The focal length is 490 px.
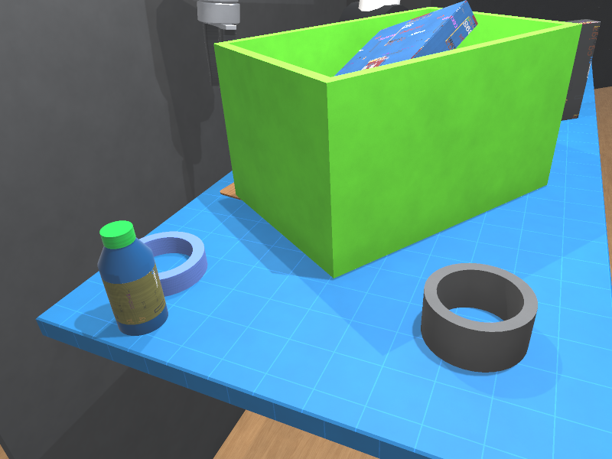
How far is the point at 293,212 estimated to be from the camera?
59.4 cm

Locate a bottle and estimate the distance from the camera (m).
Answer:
(131, 280), 0.467 m

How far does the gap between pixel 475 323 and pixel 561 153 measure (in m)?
0.53

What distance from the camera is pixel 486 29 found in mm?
710

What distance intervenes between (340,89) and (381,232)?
0.18 m

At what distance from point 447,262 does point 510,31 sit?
1.137 ft

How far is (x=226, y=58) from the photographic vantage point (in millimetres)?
618

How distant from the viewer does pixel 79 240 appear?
0.84 meters

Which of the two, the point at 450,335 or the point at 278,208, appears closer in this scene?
the point at 450,335

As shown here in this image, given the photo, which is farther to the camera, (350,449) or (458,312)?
(350,449)

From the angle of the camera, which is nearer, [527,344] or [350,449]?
[527,344]

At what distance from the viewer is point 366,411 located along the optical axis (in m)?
0.41

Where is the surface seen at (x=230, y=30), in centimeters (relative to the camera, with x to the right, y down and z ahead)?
(-11.6, -30.5, 75.7)

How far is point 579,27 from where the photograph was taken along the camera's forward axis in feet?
1.99

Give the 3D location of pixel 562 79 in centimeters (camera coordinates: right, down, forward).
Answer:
(33.0, -19.2, 63.4)

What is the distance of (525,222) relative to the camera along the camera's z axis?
64.3 centimetres

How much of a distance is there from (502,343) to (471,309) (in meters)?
0.09

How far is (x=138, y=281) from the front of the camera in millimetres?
472
